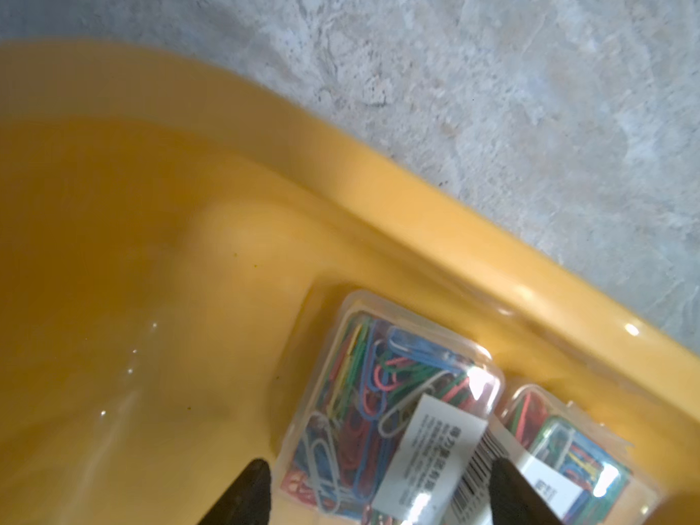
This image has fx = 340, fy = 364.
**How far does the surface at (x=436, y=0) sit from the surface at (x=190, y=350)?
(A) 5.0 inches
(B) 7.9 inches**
A

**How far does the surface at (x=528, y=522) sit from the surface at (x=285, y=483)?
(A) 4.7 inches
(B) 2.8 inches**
B

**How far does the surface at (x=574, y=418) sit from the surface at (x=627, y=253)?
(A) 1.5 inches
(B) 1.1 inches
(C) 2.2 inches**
C

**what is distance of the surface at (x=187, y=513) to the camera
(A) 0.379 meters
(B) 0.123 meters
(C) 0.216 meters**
B

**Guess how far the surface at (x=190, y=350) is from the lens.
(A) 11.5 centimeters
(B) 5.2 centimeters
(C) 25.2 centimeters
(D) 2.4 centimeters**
A

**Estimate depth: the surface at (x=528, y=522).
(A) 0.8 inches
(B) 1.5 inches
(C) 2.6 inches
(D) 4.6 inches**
C

